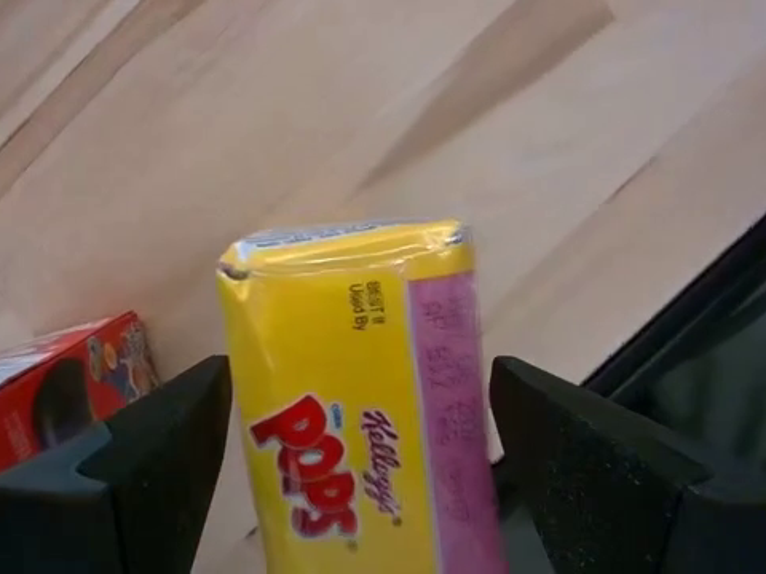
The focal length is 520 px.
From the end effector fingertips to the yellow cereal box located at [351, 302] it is three centimetres.
